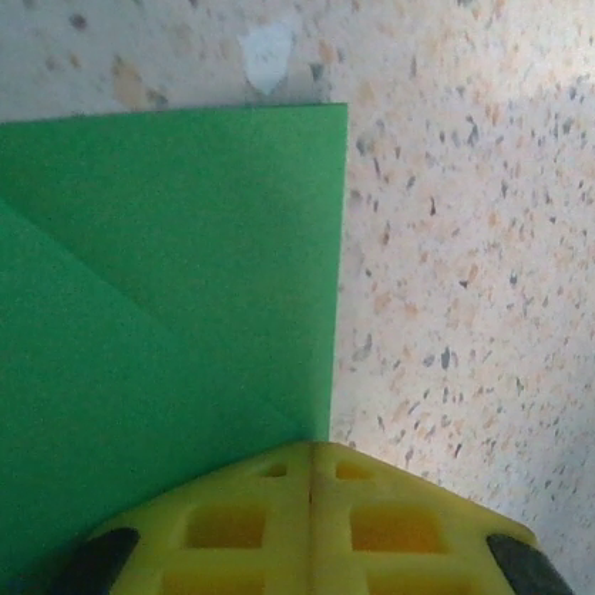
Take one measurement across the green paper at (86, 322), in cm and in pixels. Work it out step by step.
Physical size: about 4.8 cm
Opposite edges: (78, 535), (95, 119)
Size in the image = sqrt((95 - 78)^2 + (535 - 119)^2) = 416 px
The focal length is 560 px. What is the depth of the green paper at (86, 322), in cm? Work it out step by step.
Depth = focal length * physical size / size in the image = 560 * 4.8 / 416 = 6.5 cm
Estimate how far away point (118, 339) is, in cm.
6.3
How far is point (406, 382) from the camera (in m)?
0.107
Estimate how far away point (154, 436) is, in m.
0.069
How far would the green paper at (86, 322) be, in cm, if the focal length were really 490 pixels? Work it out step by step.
Depth = focal length * physical size / size in the image = 490 * 4.8 / 416 = 5.7 cm
